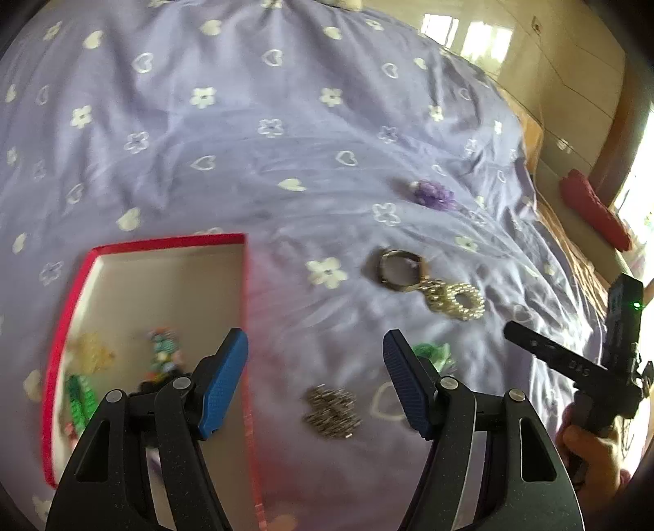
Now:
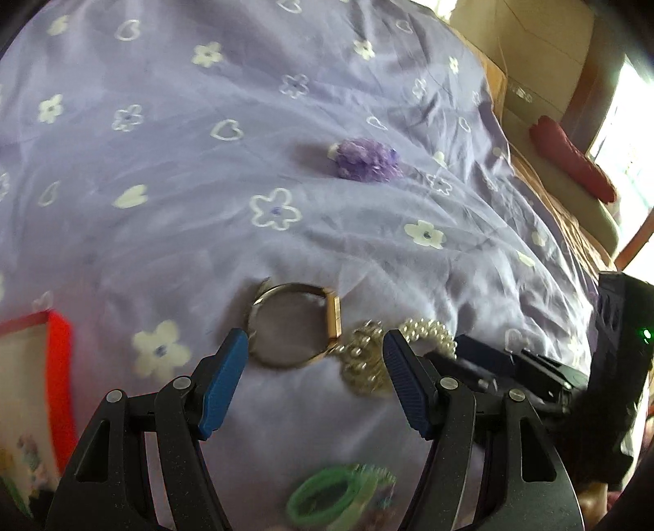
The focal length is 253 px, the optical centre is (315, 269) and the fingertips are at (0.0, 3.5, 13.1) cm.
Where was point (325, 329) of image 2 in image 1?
[418, 275]
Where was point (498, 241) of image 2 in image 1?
[512, 257]
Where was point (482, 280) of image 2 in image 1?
[499, 275]
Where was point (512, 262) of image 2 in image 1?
[521, 271]
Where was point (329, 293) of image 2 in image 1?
[422, 258]
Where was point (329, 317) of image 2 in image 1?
[421, 269]
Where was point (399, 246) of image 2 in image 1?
[453, 246]
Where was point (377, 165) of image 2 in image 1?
[441, 199]
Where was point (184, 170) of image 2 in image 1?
[323, 178]
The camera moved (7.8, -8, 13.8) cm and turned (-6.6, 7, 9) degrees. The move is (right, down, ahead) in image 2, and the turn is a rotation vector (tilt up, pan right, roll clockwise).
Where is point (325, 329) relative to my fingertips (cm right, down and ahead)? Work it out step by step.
In image 1: (418, 275)
Lens distortion: small
Without the rotation = (418, 275) rotated by (6.6, -7, -9) degrees = (382, 233)
Disparity in y = 233 − 329 = -96 px
Pixels from centre = 233 − 269 = -36 px
Depth = (focal length × move down − pixels from centre × move ahead) ÷ disparity = (253 × (-8) − (-36) × 13.8) ÷ (-96) = (-2024 − (-496.8)) ÷ (-96) = -1527.2 ÷ (-96) = 15.9 cm
Right of the camera = (x − centre x) × depth ÷ focal length = (325 − 315) × 15.9 ÷ 253 = 0.6 cm
Down from the camera = (y − centre y) × depth ÷ focal length = (329 − 269) × 15.9 ÷ 253 = 3.8 cm
Offset = (right, down, depth) − fingertips = (0.6, 3.8, 15.9) − (0.0, 3.5, 13.1) = (0.6, 0.3, 2.8) cm
Between the fingers? no
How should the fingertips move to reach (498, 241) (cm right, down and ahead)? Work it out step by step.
In image 1: (512, 257)
Lens distortion: too large to triangulate
Depth by eye ≈ 23.9 cm
Right of the camera ≈ 21.5 cm
Down from the camera ≈ -3.3 cm
Offset = (right, down, depth) − fingertips = (21.5, -3.3, 23.9) − (0.0, 3.5, 13.1) = (21.5, -6.8, 10.8) cm
Between the fingers? no
